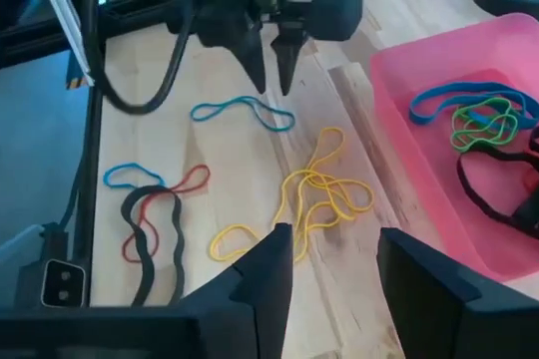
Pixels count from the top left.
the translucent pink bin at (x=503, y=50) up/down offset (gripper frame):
0.07 metres up
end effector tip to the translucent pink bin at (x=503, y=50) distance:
0.40 metres
